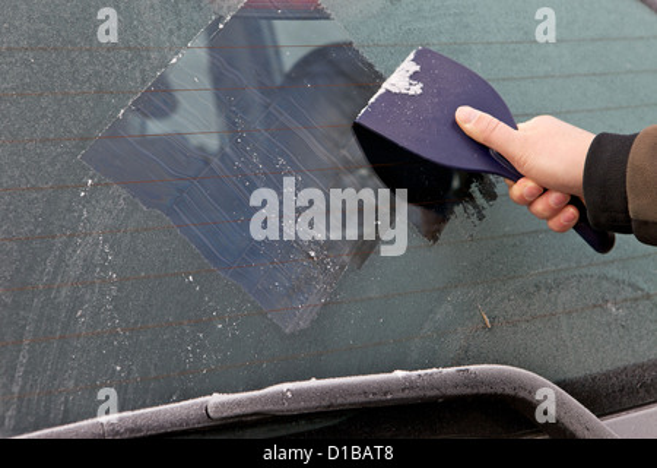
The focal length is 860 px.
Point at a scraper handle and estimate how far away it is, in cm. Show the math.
Pixel: (581, 225)
Endpoints: (491, 151), (612, 247)
Span in the image = √((612 − 491)² + (247 − 151)²) = 154 px
Physical span ≈ 13.5 cm
Distance from the camera = focal length × physical span ÷ span in the image = 860 × 13.5 ÷ 154 = 75.4 cm
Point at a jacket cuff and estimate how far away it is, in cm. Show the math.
Pixel: (608, 183)
Endpoints: (608, 230), (609, 133)
Span in the image = √((609 − 608)² + (230 − 133)²) = 97 px
Physical span ≈ 7.9 cm
Distance from the camera = focal length × physical span ÷ span in the image = 860 × 7.9 ÷ 97 = 70.0 cm
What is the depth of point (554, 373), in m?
0.728
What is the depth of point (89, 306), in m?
0.637
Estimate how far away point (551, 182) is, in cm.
73.2
